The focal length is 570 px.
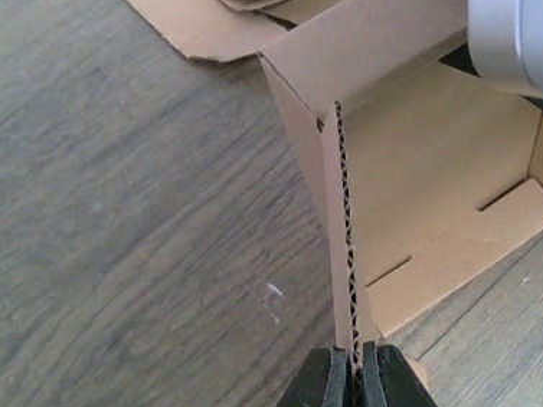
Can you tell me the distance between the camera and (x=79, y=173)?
1.242ft

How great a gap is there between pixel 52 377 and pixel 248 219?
137mm

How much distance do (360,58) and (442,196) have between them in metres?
0.142

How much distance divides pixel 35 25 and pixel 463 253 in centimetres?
34.4

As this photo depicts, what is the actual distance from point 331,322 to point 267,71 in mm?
199

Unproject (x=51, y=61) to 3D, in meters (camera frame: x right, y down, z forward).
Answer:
(-0.154, -0.101, 0.416)

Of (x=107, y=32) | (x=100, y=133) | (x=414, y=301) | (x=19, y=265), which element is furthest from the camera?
(x=107, y=32)

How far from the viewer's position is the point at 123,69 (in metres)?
0.404

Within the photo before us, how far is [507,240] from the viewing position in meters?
0.307

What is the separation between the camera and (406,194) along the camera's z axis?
0.791 ft

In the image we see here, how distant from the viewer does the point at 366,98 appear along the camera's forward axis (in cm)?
13.9

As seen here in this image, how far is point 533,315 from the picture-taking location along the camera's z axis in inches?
11.75

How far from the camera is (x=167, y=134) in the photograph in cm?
37.9

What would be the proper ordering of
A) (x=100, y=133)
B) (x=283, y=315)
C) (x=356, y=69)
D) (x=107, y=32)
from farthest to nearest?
(x=107, y=32) > (x=100, y=133) > (x=283, y=315) > (x=356, y=69)

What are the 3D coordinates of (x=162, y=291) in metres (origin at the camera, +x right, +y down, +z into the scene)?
(-0.062, 0.050, 0.341)

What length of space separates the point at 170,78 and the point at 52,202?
110 millimetres

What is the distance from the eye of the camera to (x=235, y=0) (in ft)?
1.293

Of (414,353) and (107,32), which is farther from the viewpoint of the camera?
(107,32)

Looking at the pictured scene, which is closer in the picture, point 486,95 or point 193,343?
point 486,95

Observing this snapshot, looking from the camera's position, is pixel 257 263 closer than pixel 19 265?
Yes

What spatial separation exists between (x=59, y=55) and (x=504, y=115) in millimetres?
319

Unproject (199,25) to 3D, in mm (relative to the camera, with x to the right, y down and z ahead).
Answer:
(-50, -126, 403)

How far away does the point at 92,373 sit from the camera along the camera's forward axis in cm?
33.1
